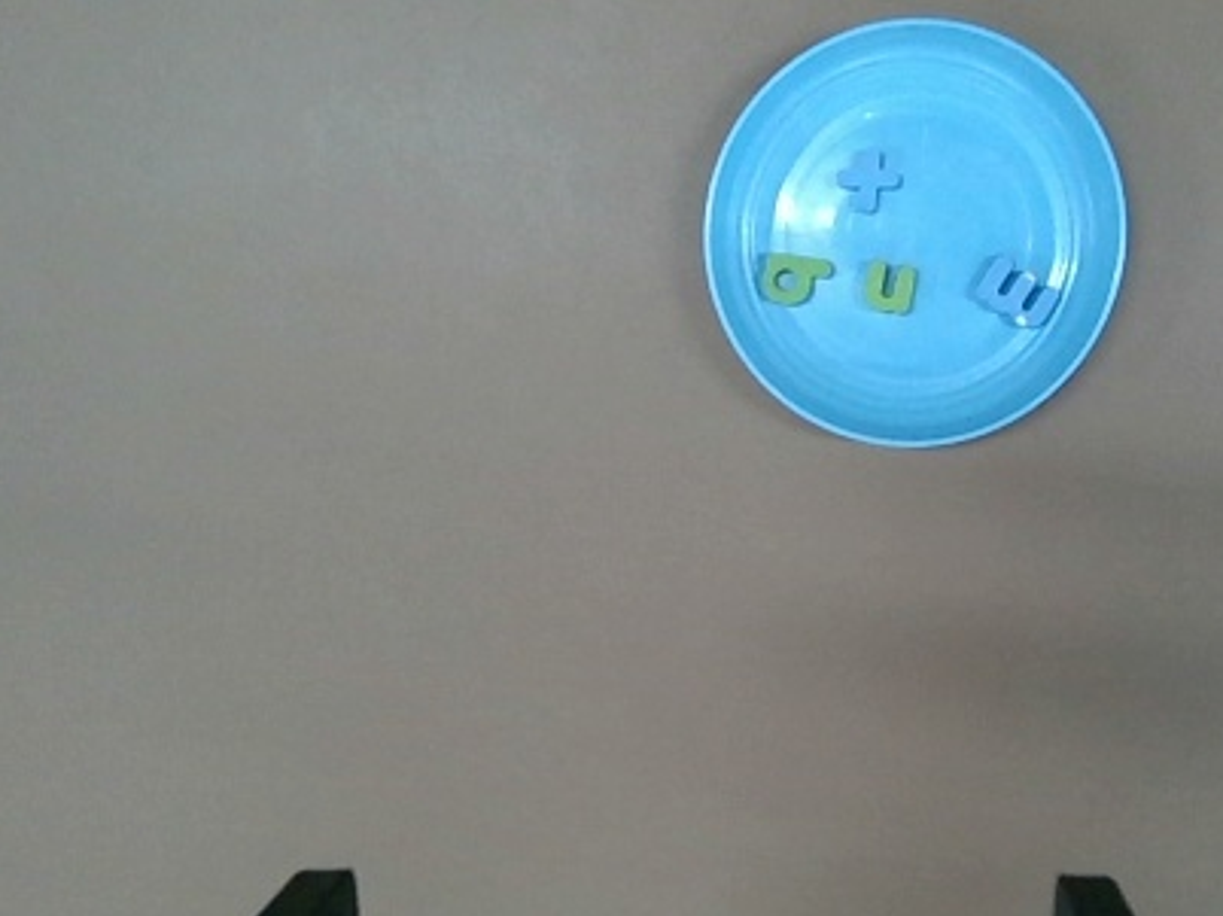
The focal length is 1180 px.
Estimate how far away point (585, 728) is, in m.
0.63
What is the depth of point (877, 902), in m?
0.64
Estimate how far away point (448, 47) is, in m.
0.57
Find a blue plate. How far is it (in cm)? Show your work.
Pixel: (914, 232)
Endpoints: (915, 19), (915, 445)
Apparent size = 445 - 19 = 426 px
Physical size ≈ 19.9 cm
Distance = focal length · physical size / apparent size = 1180 · 19.9 / 426 = 55.1 cm
